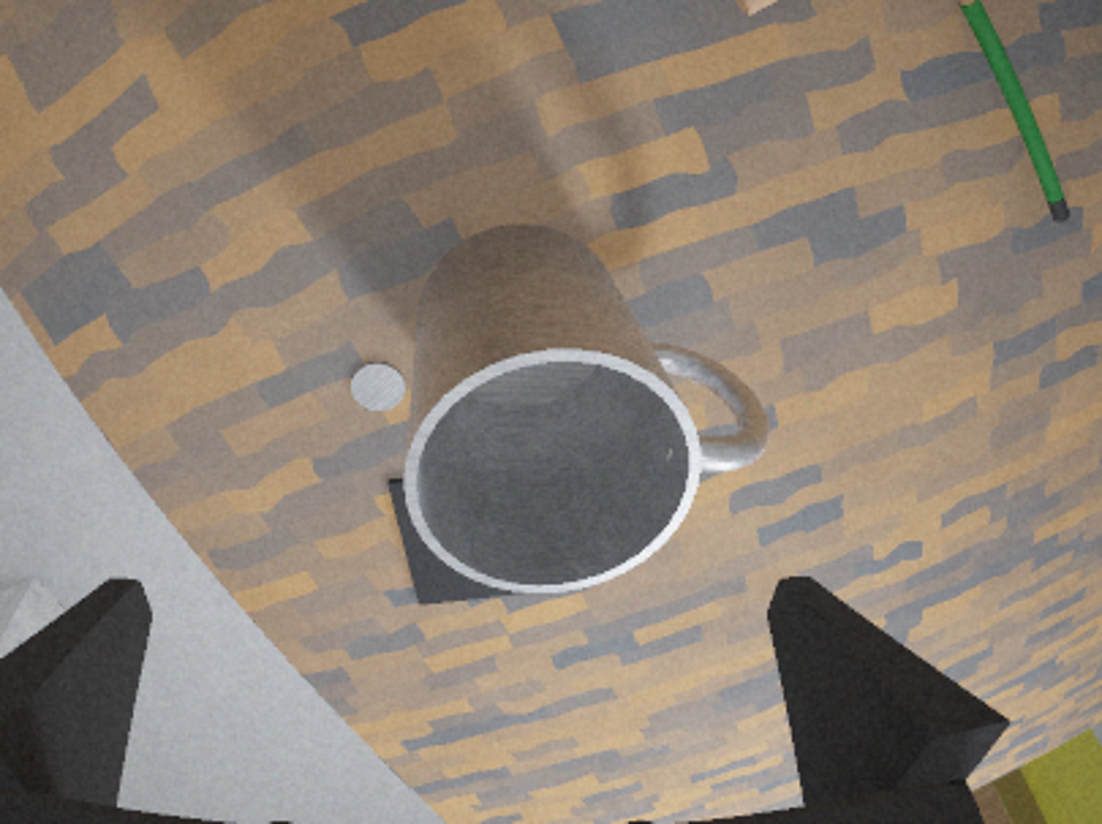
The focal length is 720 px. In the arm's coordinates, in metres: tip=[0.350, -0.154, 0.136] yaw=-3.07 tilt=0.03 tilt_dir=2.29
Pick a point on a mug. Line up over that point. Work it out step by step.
Mug: pixel (553, 433)
Spot straight below the gripper: (452, 269)
Gap right in the picture: about 0.036 m
Gap up in the picture: about -0.055 m
Picture right, in the arm's axes = (cos(yaw), sin(yaw)) = (cos(-3.07), sin(-3.07)) = (-0.997, -0.072)
Picture up, in the arm's axes = (-sin(yaw), cos(yaw)) = (0.072, -0.997)
Move = gap right * picture right + gap up * picture up = 0.036 * (-0.997, -0.072) + (-0.055) * (0.072, -0.997) = (-0.040, 0.052) m
Target = tip + move = (0.350, -0.154) + (-0.040, 0.052) = (0.310, -0.102) m
Distance to move = sqrt((-0.040)^2 + 0.052^2) = 0.066 m
Lined up before the move (within 0.02 m)? 0.066 >= 0.02, so no
